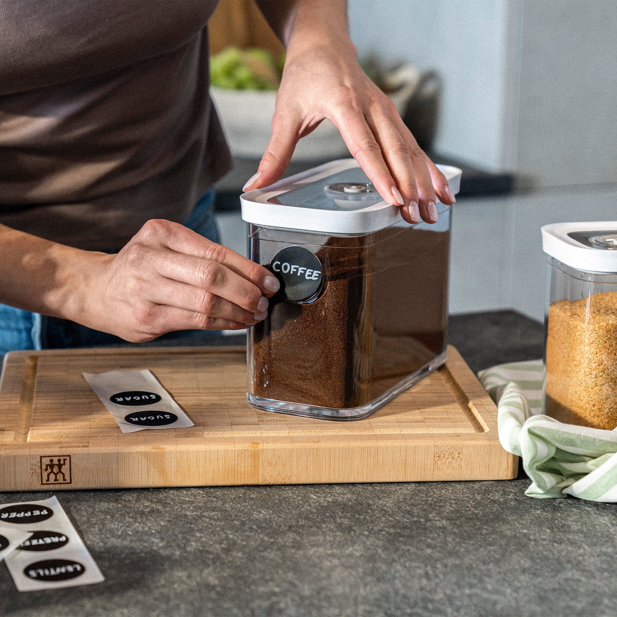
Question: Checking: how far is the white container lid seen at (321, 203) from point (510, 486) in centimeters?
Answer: 25.2cm

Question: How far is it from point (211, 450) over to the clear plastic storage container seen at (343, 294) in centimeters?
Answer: 15.0cm

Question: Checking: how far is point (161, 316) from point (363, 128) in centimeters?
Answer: 22.3cm

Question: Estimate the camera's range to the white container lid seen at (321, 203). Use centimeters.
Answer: 92.9cm

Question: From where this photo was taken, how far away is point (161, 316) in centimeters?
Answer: 94.5cm

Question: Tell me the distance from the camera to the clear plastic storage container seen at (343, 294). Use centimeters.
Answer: 91.7cm

